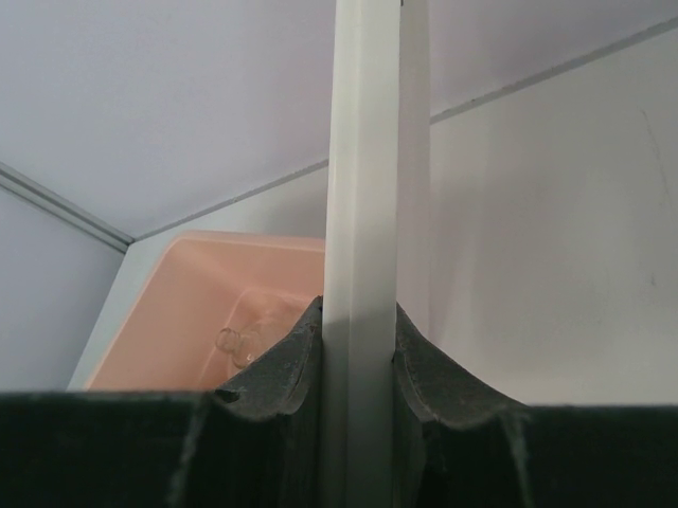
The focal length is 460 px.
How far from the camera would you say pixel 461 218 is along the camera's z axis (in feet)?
1.50

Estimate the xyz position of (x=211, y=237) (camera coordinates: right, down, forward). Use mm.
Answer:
(-121, -16, 441)

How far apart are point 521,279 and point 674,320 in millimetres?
114

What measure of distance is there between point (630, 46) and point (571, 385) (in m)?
0.35

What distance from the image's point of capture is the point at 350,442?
0.305ft

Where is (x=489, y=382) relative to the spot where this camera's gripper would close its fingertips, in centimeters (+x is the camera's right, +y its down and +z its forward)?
(11.4, 8.5, 20.6)

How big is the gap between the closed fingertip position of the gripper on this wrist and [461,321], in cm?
27.3

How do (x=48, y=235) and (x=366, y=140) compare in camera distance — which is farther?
(x=48, y=235)

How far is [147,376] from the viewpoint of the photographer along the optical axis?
1.536ft

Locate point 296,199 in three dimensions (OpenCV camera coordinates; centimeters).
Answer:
(-6.0, -7.7, 65.5)

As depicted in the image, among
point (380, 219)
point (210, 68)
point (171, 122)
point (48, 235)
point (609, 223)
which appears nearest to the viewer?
point (380, 219)

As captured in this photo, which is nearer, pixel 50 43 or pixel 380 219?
pixel 380 219

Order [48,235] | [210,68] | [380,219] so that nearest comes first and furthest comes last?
[380,219] → [210,68] → [48,235]

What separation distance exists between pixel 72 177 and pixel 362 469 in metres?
0.88

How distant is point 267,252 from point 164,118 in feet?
1.23

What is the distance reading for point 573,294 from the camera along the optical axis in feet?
1.15

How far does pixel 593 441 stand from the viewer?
0.103 ft

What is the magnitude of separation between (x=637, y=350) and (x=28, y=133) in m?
0.85

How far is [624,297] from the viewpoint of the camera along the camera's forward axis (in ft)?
1.07

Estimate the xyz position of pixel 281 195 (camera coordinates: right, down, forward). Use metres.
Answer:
(-0.085, -0.087, 0.685)

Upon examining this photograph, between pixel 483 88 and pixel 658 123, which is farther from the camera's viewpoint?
pixel 483 88

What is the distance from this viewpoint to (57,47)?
580 millimetres

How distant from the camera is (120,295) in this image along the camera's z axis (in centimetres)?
84.6

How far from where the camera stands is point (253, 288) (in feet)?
1.75

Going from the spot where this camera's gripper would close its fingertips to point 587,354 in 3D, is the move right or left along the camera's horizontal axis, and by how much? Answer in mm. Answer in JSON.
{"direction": "right", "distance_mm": 175}

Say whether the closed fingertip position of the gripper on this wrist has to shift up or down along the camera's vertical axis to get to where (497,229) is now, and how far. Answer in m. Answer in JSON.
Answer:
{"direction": "up", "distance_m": 0.040}

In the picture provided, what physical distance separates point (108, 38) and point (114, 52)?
0.059ft
